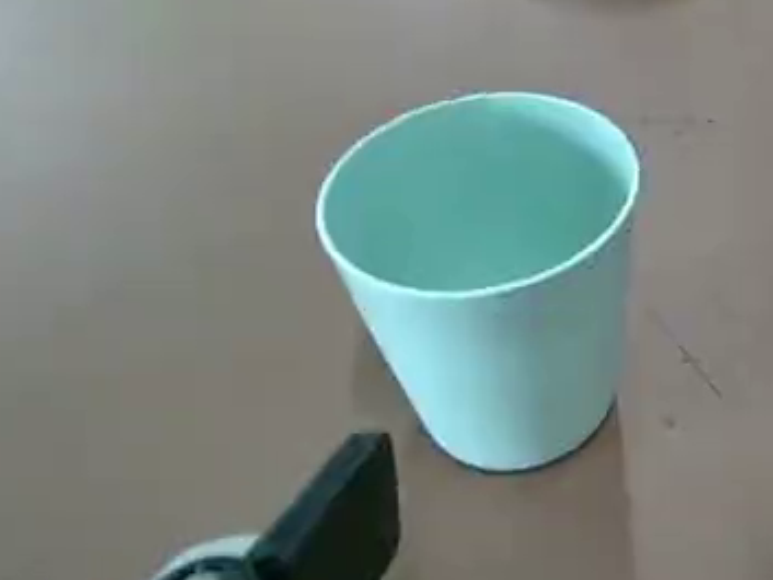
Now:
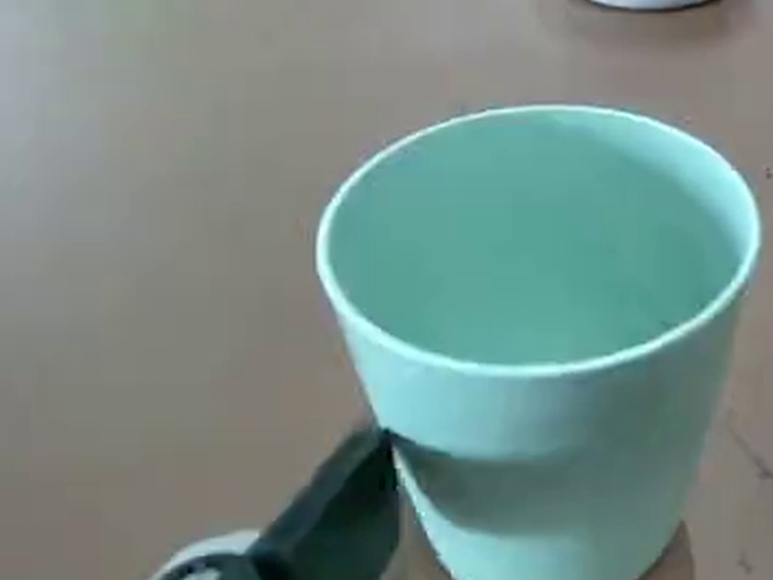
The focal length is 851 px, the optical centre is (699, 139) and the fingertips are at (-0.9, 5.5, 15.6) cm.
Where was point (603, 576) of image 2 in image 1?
[552, 440]
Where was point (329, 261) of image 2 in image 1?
[325, 228]
